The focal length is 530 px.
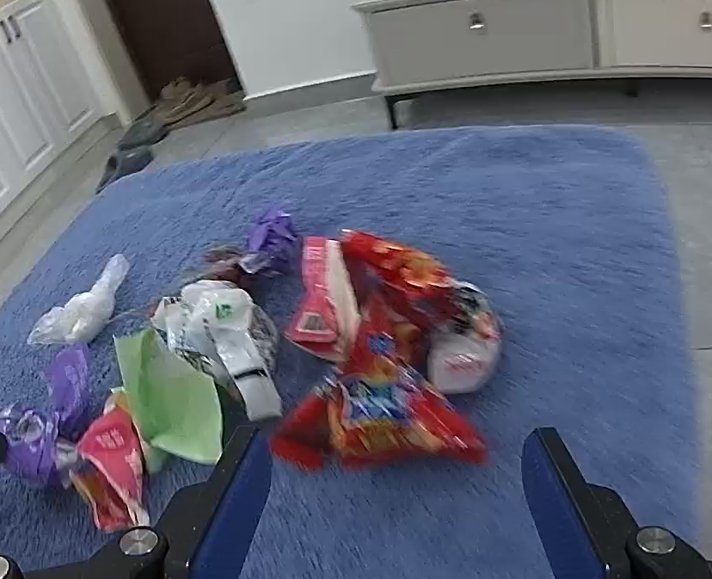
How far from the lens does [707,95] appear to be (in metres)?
1.289

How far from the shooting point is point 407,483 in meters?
0.216

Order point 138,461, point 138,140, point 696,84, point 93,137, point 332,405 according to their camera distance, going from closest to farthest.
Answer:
point 332,405, point 138,461, point 696,84, point 138,140, point 93,137

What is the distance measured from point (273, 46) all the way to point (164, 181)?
144.8 cm

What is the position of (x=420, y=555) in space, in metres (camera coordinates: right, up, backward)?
(0.024, -0.106, -0.191)

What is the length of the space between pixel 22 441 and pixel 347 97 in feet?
5.787

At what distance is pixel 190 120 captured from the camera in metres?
2.216

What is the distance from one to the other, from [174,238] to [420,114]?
1287mm

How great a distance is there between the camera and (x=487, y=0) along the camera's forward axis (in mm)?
1215

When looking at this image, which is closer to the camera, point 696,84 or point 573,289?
point 573,289

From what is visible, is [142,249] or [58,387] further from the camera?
[142,249]

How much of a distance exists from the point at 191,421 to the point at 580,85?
1.647 m

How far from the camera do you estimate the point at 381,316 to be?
0.659 ft

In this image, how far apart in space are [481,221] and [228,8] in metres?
1.768

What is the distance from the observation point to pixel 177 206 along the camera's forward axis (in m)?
0.481

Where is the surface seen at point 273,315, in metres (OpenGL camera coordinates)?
(-0.051, -0.016, -0.325)

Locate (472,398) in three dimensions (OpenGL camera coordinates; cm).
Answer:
(5.4, -5.1, -23.8)

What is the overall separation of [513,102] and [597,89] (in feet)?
0.919

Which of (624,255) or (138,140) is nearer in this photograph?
(624,255)

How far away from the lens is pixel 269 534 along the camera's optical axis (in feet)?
0.708

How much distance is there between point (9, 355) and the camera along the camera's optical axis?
0.396 meters

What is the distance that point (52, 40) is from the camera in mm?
2190

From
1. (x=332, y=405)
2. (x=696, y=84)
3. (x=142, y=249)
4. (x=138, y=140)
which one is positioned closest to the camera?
(x=332, y=405)
